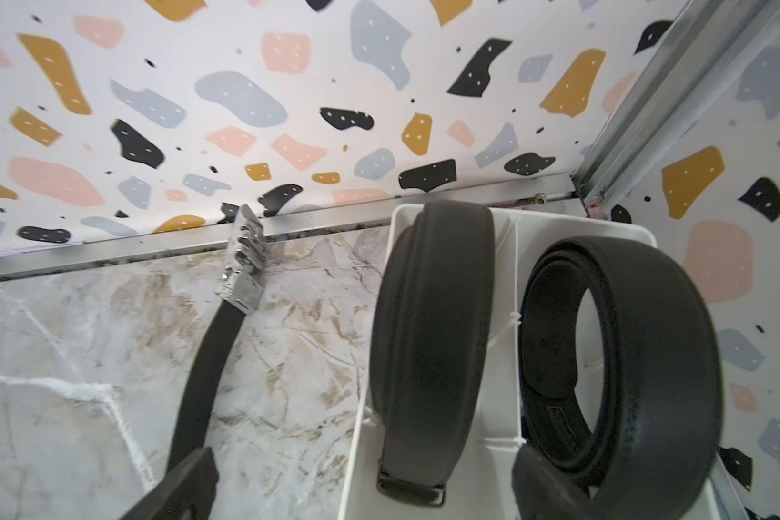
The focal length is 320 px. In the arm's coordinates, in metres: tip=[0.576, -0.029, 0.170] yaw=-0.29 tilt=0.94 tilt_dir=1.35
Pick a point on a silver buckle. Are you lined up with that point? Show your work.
Silver buckle: at (239, 288)
Spot straight below the gripper: (385, 464)
Offset right in the image: about -0.111 m
Offset up in the image: about 0.112 m
Image right, in the arm's axes = (cos(yaw), sin(yaw)) = (cos(-0.29), sin(-0.29)) = (0.958, -0.286)
Image up, in the arm's axes = (-sin(yaw), cos(yaw)) = (0.286, 0.958)
Move = offset right * image right + offset up * image up = -0.111 * (0.958, -0.286) + 0.112 * (0.286, 0.958) = (-0.074, 0.139) m
New position = tip + move = (0.576, -0.029) + (-0.074, 0.139) = (0.502, 0.110) m
Distance to move = sqrt((-0.074)^2 + 0.139^2) = 0.157 m
Lined up (within 0.02 m)? 0.157 >= 0.02, so no
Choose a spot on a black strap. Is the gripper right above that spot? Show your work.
Black strap: at (195, 407)
Spot straight below the gripper: (385, 464)
Offset right in the image: about -0.133 m
Offset up in the image: about 0.031 m
Image right, in the arm's axes = (cos(yaw), sin(yaw)) = (cos(-0.29), sin(-0.29)) = (0.958, -0.286)
Image up, in the arm's axes = (-sin(yaw), cos(yaw)) = (0.286, 0.958)
Move = offset right * image right + offset up * image up = -0.133 * (0.958, -0.286) + 0.031 * (0.286, 0.958) = (-0.119, 0.068) m
New position = tip + move = (0.576, -0.029) + (-0.119, 0.068) = (0.457, 0.039) m
Distance to move = sqrt((-0.119)^2 + 0.068^2) = 0.137 m
Lined up (within 0.02 m)? 0.137 >= 0.02, so no
